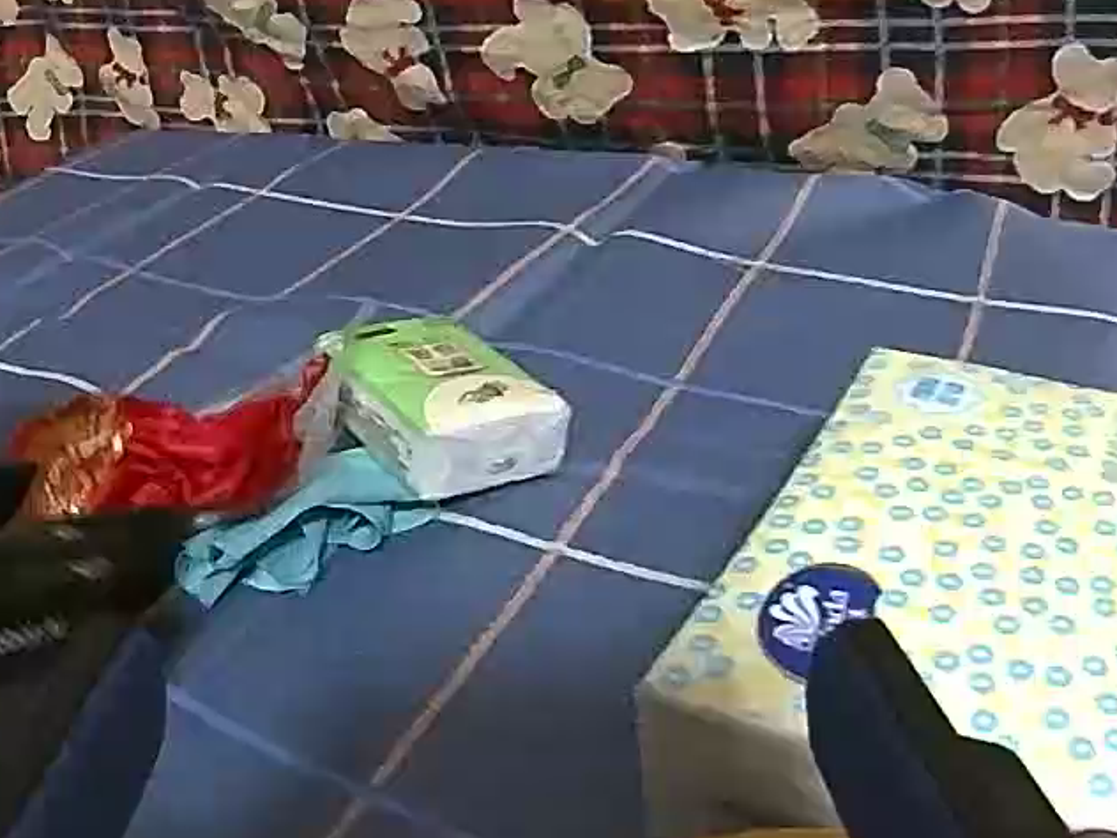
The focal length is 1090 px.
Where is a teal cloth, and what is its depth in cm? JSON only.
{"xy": [345, 504], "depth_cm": 28.9}
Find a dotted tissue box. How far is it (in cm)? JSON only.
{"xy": [1013, 520], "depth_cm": 19.6}
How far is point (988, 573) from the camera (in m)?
0.185
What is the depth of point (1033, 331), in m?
0.359
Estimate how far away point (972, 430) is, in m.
0.224
